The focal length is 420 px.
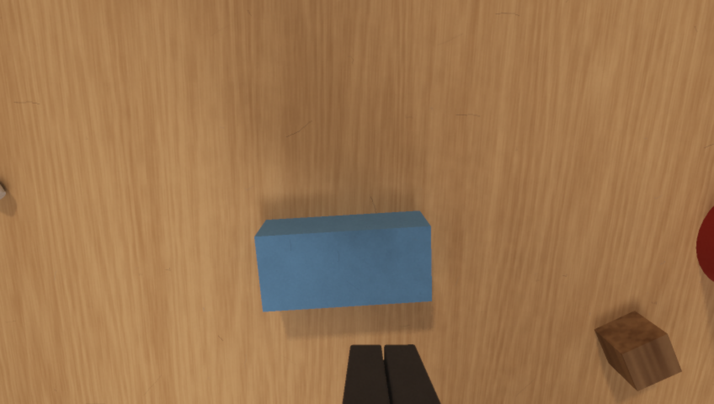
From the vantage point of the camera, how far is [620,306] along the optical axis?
0.20 metres

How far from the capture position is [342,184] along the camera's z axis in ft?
0.60

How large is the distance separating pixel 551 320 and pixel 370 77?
0.468 feet

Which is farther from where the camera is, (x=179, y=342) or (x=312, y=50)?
(x=179, y=342)

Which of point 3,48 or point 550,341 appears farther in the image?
point 550,341

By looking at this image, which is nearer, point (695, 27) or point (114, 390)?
point (695, 27)

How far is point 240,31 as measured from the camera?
168mm

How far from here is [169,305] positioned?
193 mm

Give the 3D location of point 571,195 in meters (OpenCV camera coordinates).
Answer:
(0.096, -0.003, 0.187)

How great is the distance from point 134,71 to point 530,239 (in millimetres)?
185

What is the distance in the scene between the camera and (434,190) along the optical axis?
0.607 feet

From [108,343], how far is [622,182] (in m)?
0.25

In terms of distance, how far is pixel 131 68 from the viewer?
170 mm

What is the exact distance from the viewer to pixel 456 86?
6.90 inches

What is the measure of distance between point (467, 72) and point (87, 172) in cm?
16.7

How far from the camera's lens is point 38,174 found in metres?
0.18

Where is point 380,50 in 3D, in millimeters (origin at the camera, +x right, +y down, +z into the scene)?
(9, -62, 171)
